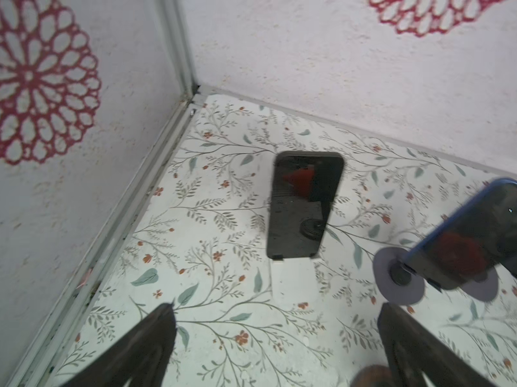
Would the phone at pixel (308, 172) make it through a 0.085 m-wide passage?
yes
Please report the distance between the lens and the phone at pixel (308, 172).
0.211 m
